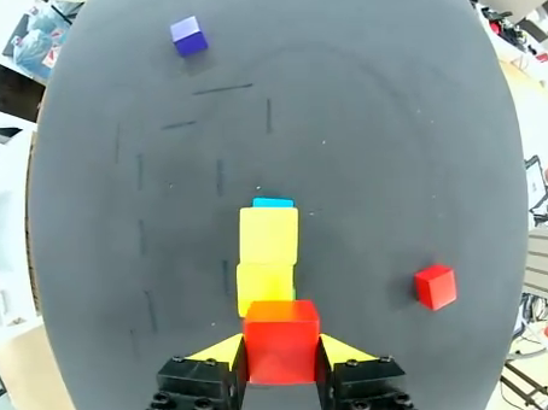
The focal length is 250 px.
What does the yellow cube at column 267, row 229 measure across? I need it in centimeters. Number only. 3.0
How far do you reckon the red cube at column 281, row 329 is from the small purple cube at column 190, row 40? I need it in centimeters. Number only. 26.8
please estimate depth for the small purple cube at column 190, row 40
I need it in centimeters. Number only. 18.3
